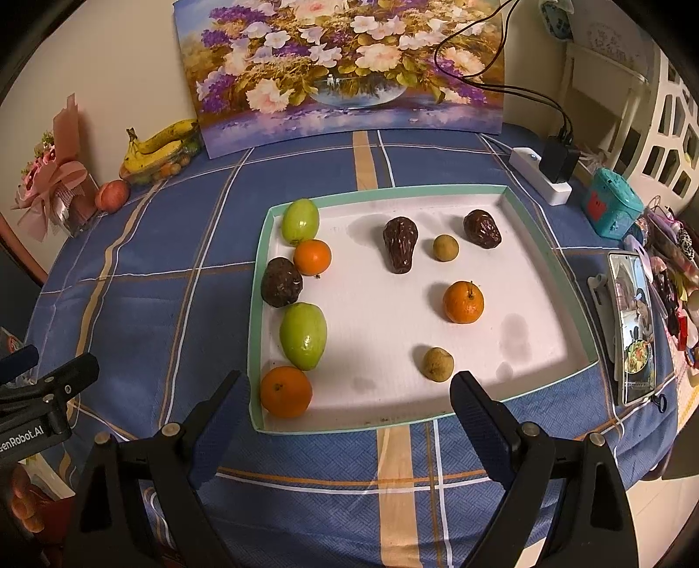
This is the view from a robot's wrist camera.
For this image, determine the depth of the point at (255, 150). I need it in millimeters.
It's roughly 419mm from the lens.
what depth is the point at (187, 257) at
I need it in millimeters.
About 295mm from the camera.
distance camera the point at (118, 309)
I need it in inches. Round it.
It's about 10in away.
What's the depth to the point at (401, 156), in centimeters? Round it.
Maybe 35cm.
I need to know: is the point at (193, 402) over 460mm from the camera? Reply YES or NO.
NO
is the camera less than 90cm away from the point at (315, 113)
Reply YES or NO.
YES
